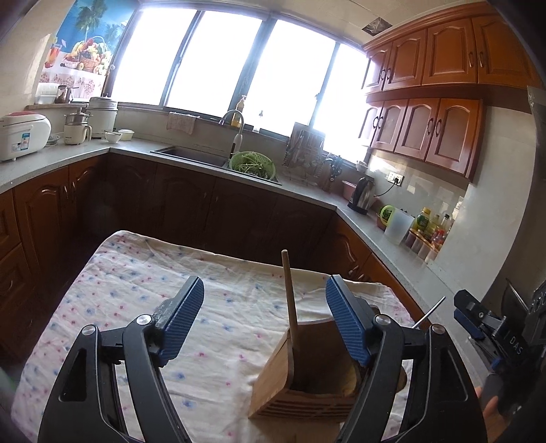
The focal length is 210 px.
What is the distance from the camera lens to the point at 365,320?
0.253 feet

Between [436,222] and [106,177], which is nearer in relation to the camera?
[436,222]

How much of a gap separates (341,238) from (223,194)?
68.6 centimetres

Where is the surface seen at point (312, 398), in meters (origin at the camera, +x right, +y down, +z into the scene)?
(0.046, 0.160, 0.140)

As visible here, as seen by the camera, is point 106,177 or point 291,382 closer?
point 291,382

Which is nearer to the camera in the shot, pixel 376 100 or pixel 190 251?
pixel 190 251

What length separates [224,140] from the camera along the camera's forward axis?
1.509 m

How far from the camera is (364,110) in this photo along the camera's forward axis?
1508mm

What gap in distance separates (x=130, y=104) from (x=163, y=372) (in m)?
2.039

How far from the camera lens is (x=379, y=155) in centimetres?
167.2

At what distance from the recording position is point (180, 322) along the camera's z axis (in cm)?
7.9

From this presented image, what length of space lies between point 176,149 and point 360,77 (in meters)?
1.719

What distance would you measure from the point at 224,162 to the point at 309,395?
146.5cm

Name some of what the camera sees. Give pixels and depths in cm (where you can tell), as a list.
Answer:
- white jug (397, 226): 90.6 cm
- cloth-covered table (136, 272): 34.6 cm
- rice cooker (20, 136)
- kettle (361, 196): 125.1 cm
- wooden utensil holder (307, 385)
- wooden chopstick (290, 306)

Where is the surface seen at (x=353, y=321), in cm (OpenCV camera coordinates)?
(4.0, 4.4, 8.1)

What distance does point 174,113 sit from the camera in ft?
4.560

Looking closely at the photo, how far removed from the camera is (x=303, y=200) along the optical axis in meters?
1.181

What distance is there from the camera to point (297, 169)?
1504 mm
